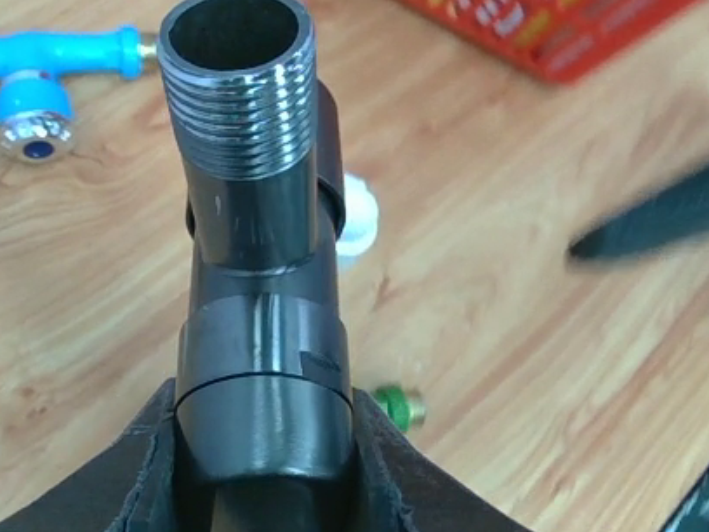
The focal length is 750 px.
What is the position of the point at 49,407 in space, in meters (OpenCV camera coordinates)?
(-0.146, 0.068, 0.343)

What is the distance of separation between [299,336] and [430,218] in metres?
0.344

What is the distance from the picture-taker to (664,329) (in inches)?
18.93

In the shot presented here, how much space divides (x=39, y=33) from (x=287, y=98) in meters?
0.341

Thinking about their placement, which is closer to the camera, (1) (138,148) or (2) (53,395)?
(2) (53,395)

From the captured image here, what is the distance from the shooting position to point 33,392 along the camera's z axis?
34.2 centimetres

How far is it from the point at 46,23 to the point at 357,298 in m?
0.230

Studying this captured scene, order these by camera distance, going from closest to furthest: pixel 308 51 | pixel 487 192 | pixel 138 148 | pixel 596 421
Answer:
pixel 308 51
pixel 138 148
pixel 596 421
pixel 487 192

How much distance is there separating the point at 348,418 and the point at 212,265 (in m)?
0.032

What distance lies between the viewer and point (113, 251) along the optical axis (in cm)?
37.9

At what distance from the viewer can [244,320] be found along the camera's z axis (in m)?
0.111

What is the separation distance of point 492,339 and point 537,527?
105 millimetres

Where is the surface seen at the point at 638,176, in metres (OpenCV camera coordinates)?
(0.183, -0.057, 0.516)

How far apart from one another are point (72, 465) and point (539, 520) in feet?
0.811

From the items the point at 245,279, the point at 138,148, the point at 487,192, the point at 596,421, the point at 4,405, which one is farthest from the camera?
the point at 487,192

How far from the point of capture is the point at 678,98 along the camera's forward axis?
0.552 meters

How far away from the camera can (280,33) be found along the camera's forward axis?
0.101 metres

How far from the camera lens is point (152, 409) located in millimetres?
122

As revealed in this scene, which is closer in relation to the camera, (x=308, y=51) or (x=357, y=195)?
(x=308, y=51)

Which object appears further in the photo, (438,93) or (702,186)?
(438,93)

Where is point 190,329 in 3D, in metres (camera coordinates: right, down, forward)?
(-0.026, 0.010, 0.116)

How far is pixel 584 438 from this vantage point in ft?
1.431

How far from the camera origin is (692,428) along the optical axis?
1.521ft
